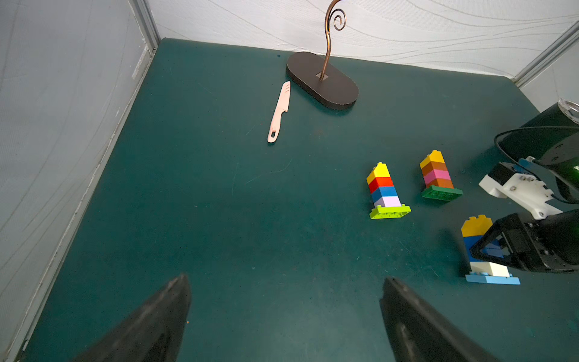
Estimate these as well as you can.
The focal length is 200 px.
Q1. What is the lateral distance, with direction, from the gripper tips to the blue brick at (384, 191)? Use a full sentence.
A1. With respect to the gripper tips, the lateral displacement of the blue brick at (384, 191) is 18.1 cm right.

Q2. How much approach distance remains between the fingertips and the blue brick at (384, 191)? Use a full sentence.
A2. Looking down the gripper's axis, the fingertips are behind the blue brick at (384, 191) by 25.6 cm.

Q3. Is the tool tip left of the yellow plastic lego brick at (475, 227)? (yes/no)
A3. yes

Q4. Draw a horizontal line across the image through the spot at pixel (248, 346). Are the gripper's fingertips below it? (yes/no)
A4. No.

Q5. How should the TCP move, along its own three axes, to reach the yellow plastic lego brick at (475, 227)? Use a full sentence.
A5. In the gripper frame, the offset from the fingertips to the yellow plastic lego brick at (475, 227) is 31.7 cm right, 13.6 cm down and 20.3 cm forward.

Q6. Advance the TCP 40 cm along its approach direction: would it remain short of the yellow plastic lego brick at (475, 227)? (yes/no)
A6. no

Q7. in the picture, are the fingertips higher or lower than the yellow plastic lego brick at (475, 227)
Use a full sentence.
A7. In the picture, the fingertips appear lower than the yellow plastic lego brick at (475, 227).

